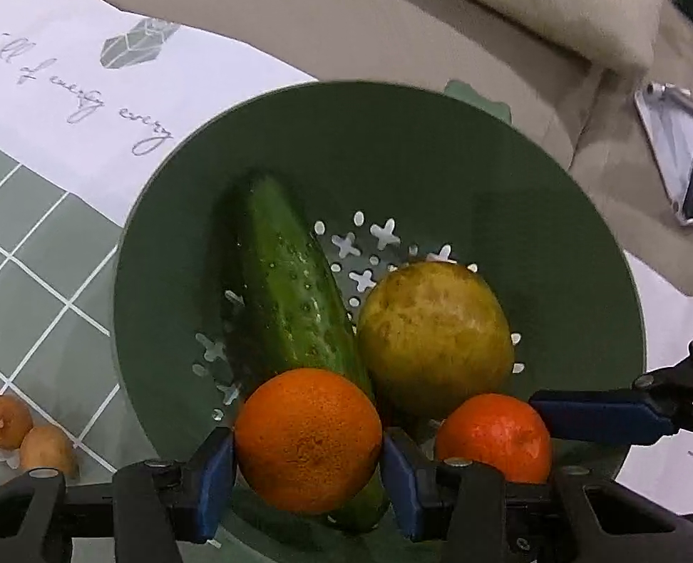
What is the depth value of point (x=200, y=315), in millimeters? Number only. 226
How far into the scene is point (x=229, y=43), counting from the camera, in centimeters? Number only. 33.1
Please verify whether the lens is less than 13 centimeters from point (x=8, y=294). Nope.
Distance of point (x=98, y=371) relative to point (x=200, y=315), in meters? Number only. 0.056
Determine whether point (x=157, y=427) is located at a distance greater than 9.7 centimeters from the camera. Yep.
